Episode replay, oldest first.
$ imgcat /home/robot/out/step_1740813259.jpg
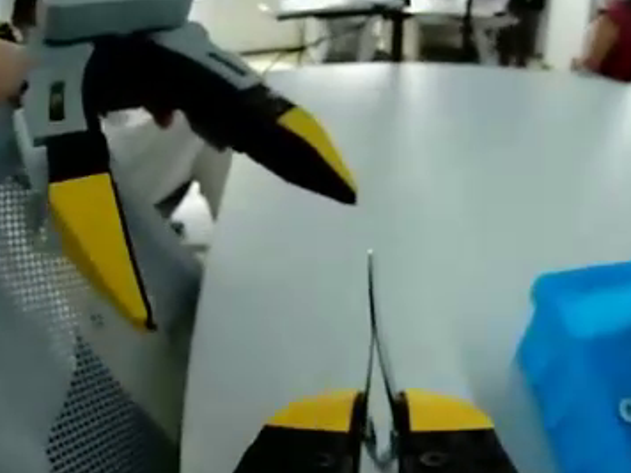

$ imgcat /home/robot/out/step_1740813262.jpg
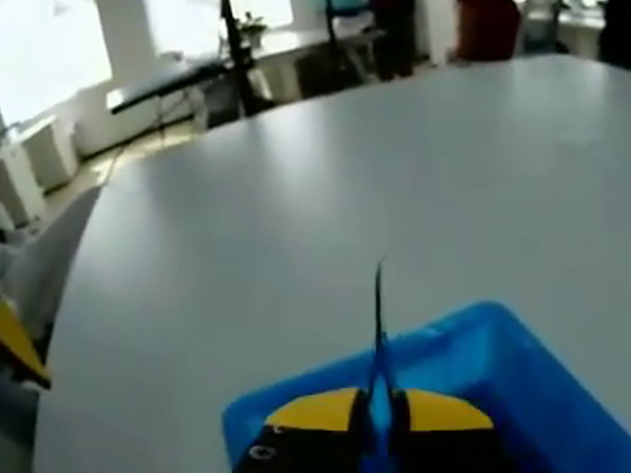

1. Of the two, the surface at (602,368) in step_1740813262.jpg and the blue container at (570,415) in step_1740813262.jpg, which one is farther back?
The surface at (602,368) in step_1740813262.jpg
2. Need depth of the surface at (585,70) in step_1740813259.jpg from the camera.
~1235 millimetres
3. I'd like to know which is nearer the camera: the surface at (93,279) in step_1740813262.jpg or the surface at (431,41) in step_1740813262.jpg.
The surface at (93,279) in step_1740813262.jpg
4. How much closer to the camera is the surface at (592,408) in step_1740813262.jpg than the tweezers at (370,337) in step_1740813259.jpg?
106 millimetres
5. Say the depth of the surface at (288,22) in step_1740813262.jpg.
~3737 millimetres
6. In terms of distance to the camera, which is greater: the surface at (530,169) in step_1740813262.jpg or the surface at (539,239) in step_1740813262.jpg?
The surface at (530,169) in step_1740813262.jpg
